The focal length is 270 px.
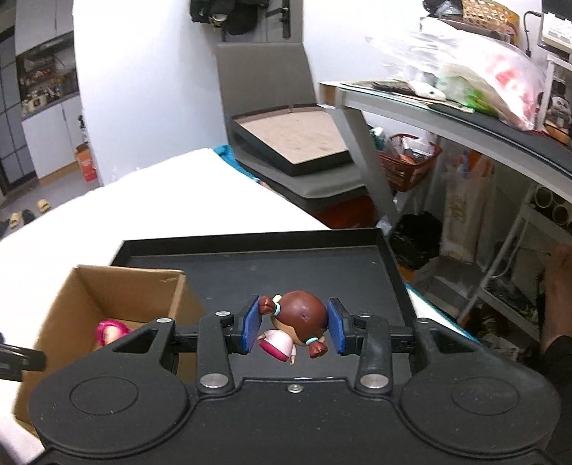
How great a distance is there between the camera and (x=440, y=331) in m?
0.076

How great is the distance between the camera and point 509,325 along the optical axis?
20.56 inches

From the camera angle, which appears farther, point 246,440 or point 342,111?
point 342,111

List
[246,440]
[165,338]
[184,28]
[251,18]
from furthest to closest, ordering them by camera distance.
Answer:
[184,28]
[251,18]
[165,338]
[246,440]

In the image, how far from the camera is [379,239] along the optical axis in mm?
381

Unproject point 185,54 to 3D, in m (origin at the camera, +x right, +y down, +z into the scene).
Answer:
(-0.591, -1.033, 1.259)

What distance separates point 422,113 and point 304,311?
280mm

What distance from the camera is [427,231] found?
2.331 feet

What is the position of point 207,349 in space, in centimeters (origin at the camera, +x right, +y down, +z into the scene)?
(-2.3, 3.3, 7.0)

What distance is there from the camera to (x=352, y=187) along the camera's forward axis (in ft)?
2.080

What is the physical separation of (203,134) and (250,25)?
0.768 metres

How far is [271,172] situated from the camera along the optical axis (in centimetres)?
66.6

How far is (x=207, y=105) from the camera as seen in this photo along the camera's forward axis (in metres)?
1.525

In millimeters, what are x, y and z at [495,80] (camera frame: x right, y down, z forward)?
(299, -221, 258)

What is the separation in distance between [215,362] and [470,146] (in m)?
0.316

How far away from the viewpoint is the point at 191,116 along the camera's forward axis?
149.6cm

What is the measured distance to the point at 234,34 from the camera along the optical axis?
111.2 centimetres

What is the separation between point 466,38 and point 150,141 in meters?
1.591

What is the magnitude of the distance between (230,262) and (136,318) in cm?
15.3

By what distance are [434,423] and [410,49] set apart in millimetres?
441

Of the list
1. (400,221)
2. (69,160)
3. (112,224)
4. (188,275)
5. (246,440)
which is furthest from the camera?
(69,160)

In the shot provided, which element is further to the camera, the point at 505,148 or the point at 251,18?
the point at 251,18

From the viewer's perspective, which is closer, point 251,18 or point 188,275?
point 188,275
